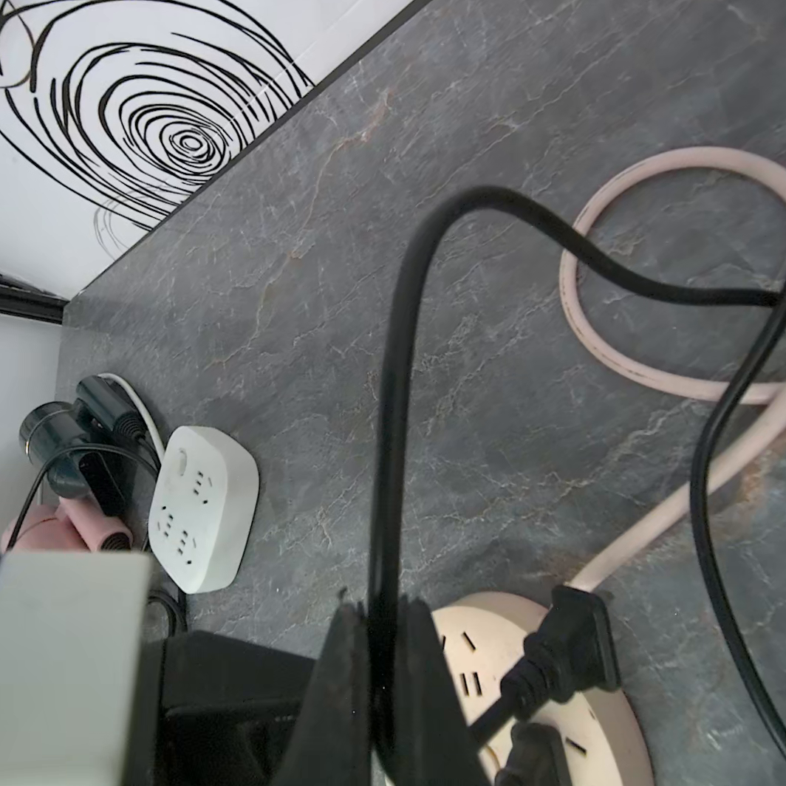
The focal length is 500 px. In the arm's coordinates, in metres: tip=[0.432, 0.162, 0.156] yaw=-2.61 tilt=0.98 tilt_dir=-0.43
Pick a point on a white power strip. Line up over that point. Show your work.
White power strip: pixel (207, 487)
Going straight down, the gripper lands at: (606, 567)
Offset right in the picture ≈ -0.262 m
Offset up in the picture ≈ 0.029 m
Picture right, in the arm's axes = (cos(yaw), sin(yaw)) = (cos(-2.61), sin(-2.61)) = (-0.862, -0.507)
Picture up, in the arm's axes = (-sin(yaw), cos(yaw)) = (0.507, -0.862)
Move = offset right × picture right + offset up × picture up = -0.262 × (-0.862, -0.507) + 0.029 × (0.507, -0.862) = (0.241, 0.108) m
New position = tip + move = (0.432, 0.162) + (0.241, 0.108) = (0.673, 0.270) m
Length of the move = √(0.241² + 0.108²) = 0.264 m
Lined up before the move (within 0.02 m)? 0.264 ≥ 0.02, so no
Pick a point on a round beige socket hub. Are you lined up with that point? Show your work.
Round beige socket hub: pixel (482, 626)
Going straight down, the gripper lands at: (606, 567)
Offset right in the picture ≈ -0.048 m
Offset up in the picture ≈ -0.024 m
Picture right, in the arm's axes = (cos(yaw), sin(yaw)) = (cos(-2.61), sin(-2.61)) = (-0.862, -0.507)
Picture up, in the arm's axes = (-sin(yaw), cos(yaw)) = (0.507, -0.862)
Move = offset right × picture right + offset up × picture up = -0.048 × (-0.862, -0.507) + (-0.024) × (0.507, -0.862) = (0.029, 0.045) m
New position = tip + move = (0.432, 0.162) + (0.029, 0.045) = (0.461, 0.207) m
Length of the move = √(0.029² + 0.045²) = 0.054 m
Lined up (within 0.02 m)? 0.054 ≥ 0.02, so no
